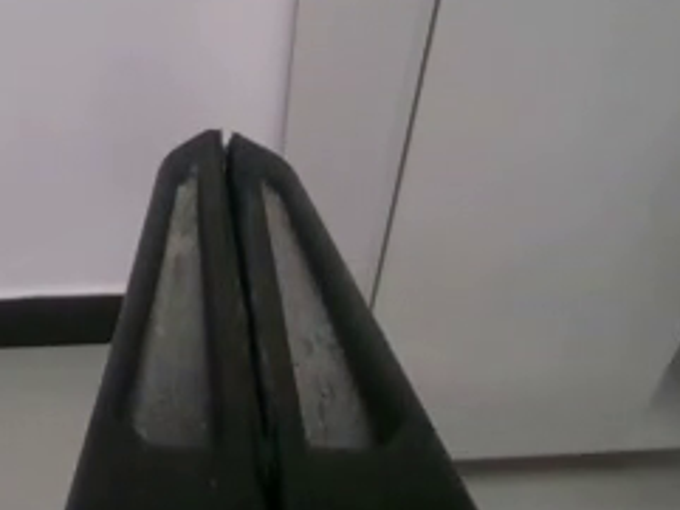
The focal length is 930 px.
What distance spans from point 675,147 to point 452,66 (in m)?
0.15

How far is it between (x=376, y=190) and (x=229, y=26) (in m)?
0.23

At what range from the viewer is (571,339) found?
0.64 m

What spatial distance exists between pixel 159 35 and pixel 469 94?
292mm

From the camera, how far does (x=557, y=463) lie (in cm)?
83.7

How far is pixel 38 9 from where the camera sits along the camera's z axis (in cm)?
62.9

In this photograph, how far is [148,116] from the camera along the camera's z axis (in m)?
0.71

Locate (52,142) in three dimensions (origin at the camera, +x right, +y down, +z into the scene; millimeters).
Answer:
(-231, -90, 703)

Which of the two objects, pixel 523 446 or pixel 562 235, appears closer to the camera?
pixel 562 235

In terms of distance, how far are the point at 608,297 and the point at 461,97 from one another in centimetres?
20.5

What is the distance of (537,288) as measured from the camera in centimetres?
59.1

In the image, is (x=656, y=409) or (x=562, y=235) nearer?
(x=562, y=235)

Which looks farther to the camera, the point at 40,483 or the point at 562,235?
the point at 40,483

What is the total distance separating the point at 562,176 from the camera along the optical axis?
527mm

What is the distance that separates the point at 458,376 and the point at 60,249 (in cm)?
35.8

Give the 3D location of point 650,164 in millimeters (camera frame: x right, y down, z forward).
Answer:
(165, -50, 539)

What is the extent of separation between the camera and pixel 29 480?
74.6 cm

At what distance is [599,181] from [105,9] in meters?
0.35

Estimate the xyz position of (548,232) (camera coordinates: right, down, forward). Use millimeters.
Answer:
(115, -14, 557)

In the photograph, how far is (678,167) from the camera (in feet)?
1.79

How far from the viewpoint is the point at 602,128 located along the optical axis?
1.673ft
